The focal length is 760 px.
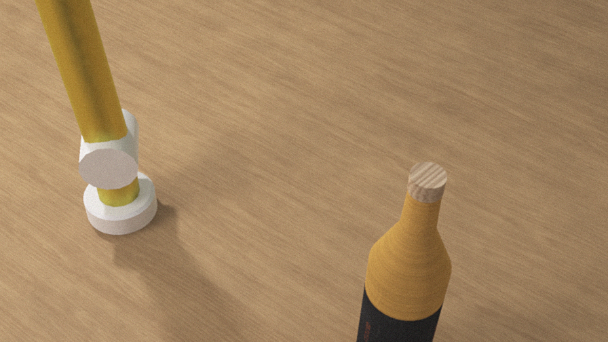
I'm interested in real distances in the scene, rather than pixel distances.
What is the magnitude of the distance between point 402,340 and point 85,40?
16.87 inches

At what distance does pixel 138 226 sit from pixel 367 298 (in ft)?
1.166

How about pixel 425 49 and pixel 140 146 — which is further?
pixel 425 49

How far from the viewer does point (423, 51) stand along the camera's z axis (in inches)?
48.58

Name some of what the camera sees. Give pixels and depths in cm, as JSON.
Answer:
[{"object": "bottle", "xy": [408, 267], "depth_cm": 65.5}]

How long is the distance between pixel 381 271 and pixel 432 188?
10.9 centimetres

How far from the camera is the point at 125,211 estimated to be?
36.44 inches

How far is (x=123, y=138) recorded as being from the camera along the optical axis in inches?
34.16

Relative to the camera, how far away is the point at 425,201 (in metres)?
0.611

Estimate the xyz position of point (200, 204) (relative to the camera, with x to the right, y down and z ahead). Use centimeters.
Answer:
(-13.4, 4.4, 98.4)

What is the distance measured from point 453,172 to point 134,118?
43.4 centimetres

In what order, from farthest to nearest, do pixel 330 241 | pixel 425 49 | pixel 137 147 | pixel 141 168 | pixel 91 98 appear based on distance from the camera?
pixel 425 49
pixel 141 168
pixel 330 241
pixel 137 147
pixel 91 98

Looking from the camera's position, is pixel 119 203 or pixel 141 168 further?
pixel 141 168

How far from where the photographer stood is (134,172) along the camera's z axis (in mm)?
878

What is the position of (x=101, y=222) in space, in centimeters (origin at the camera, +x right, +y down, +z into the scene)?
(-24.8, 6.3, 92.8)

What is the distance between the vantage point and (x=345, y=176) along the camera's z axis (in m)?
1.028

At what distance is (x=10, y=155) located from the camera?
1.037 meters

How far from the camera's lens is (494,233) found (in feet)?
3.166
